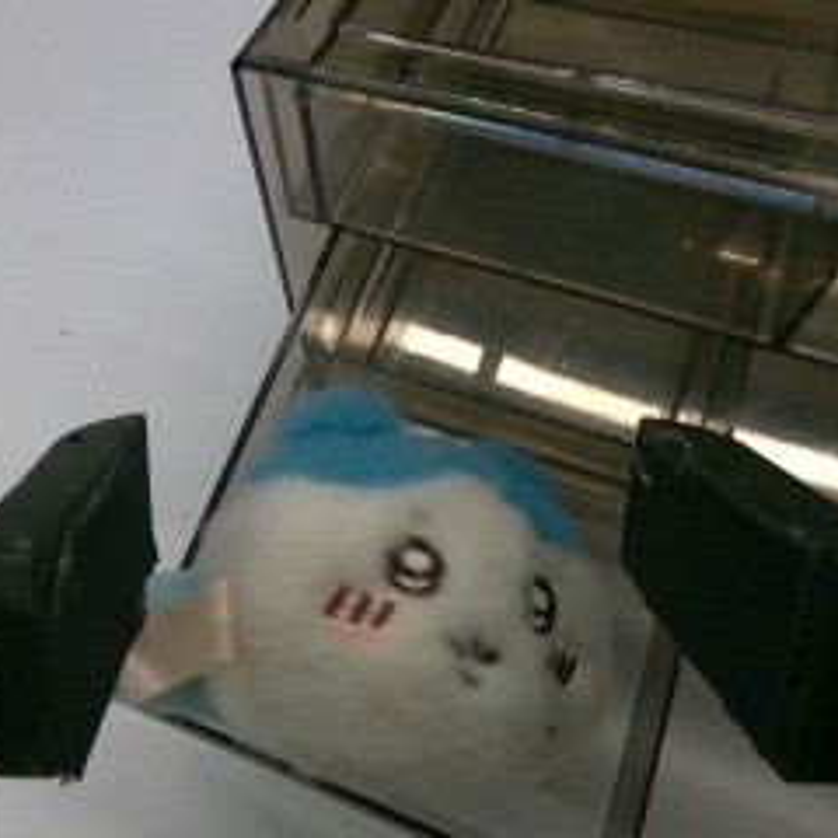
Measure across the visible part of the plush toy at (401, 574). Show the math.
True span ≈ 4.1 cm
Endpoints: (323, 775), (454, 440)
Span in the image = √((454 - 323)² + (775 - 440)²) = 360 px
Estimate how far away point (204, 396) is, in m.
0.199
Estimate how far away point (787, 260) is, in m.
0.094
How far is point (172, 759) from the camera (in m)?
0.159
